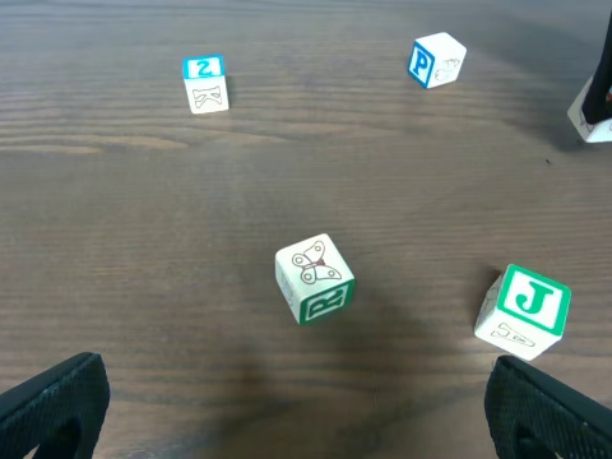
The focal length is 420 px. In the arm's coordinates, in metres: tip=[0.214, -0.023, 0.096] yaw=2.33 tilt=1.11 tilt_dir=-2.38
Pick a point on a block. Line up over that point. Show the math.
Block: pixel (314, 276)
Spot straight below the gripper: (288, 457)
Error right in the picture ≈ 0.012 m
Error up in the picture ≈ 0.073 m
Picture right, in the arm's axes = (cos(yaw), sin(yaw)) = (cos(2.33), sin(2.33)) = (-0.688, 0.725)
Picture up, in the arm's axes = (-sin(yaw), cos(yaw)) = (-0.725, -0.688)
Move = error right · picture right + error up · picture up = 0.012 · (-0.688, 0.725) + 0.073 · (-0.725, -0.688) = (-0.061, -0.042) m
Goal = tip + move = (0.214, -0.023) + (-0.061, -0.042) = (0.153, -0.065) m
Length of the move = √((-0.061)² + (-0.042)²) = 0.074 m
Lined up to begin with (within 0.02 m)? 0.074 ≥ 0.02, so no
